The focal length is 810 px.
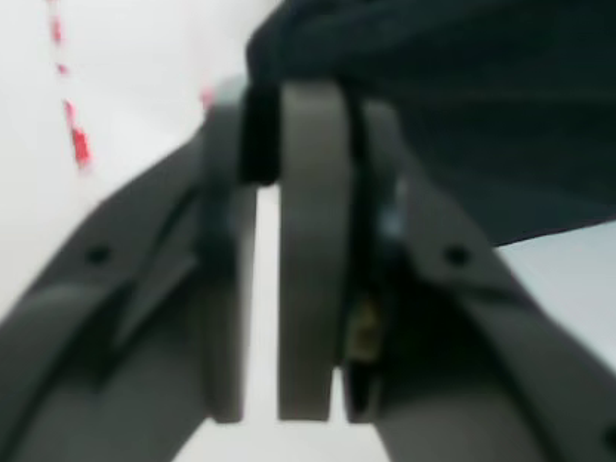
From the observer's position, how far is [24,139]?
0.406 metres

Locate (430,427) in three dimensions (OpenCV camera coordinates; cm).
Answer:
(1.3, 2.1, 8.7)

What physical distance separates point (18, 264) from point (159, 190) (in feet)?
1.073

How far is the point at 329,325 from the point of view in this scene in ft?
0.314

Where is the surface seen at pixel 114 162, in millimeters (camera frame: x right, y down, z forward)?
(-93, -33, 384)

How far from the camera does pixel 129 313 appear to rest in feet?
0.263

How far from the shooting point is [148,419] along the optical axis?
0.291 feet

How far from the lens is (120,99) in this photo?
387 millimetres

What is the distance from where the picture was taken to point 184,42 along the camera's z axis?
37.6cm

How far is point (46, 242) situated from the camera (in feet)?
1.291

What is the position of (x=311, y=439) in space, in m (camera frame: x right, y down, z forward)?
(0.001, 0.084, 0.334)

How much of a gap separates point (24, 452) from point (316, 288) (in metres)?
0.040

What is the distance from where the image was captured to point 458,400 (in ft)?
0.260

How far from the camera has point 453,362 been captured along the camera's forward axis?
0.080m

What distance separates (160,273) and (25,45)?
1.205 ft
